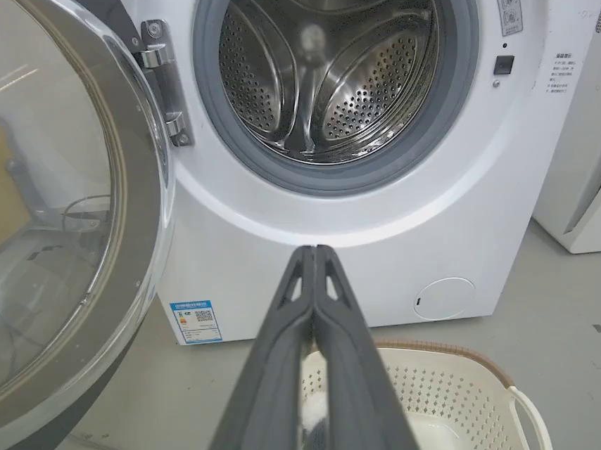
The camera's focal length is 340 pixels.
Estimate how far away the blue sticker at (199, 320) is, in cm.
62.8
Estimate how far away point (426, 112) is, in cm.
46.9
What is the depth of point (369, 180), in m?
0.49
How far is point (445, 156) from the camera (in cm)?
48.4
